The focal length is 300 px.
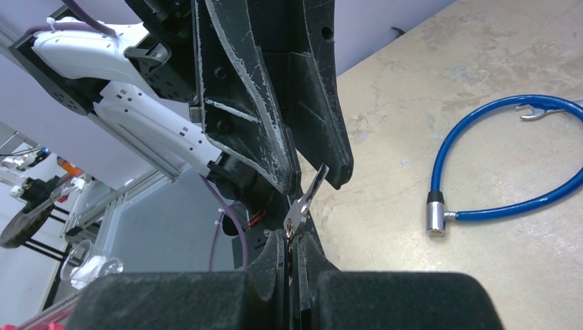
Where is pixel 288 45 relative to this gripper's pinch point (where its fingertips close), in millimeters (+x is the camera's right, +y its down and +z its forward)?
(-3, -93, 12)

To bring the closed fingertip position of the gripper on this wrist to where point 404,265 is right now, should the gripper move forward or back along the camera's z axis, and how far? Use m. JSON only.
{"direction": "forward", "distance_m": 0.248}

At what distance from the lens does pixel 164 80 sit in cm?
27.7

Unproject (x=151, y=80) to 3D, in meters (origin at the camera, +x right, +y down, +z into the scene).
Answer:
(-0.140, -0.086, 0.286)

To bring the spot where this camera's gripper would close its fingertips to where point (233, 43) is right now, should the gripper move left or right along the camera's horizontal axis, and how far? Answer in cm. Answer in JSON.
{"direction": "left", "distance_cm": 2.7}

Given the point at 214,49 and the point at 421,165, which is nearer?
the point at 214,49

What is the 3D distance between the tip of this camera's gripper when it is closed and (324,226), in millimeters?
360

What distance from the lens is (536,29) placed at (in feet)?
1.69

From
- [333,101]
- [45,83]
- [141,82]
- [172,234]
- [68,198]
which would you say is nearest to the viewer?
[333,101]

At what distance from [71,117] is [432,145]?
916mm

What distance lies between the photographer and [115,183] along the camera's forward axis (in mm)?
1032

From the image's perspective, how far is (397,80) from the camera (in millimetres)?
618

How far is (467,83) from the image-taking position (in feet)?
1.71

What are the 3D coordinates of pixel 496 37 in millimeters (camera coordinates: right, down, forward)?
(373, -246, 551)

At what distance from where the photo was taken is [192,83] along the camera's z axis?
0.27 meters

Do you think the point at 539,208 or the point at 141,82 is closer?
the point at 141,82

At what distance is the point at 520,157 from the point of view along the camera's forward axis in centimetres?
40.1

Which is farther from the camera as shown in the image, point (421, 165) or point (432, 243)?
point (421, 165)

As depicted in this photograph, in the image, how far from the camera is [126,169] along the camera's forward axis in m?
0.99

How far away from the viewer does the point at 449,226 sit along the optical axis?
1.301 ft

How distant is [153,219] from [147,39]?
23.12 inches

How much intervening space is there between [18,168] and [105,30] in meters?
1.37

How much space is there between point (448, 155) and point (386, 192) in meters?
0.11

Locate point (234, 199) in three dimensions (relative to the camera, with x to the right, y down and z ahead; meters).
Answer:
(-0.109, 0.052, 0.518)

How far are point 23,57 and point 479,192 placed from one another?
606 millimetres

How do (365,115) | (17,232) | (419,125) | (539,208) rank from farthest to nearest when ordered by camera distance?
(17,232) → (365,115) → (419,125) → (539,208)

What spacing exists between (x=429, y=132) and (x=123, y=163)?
0.91 meters
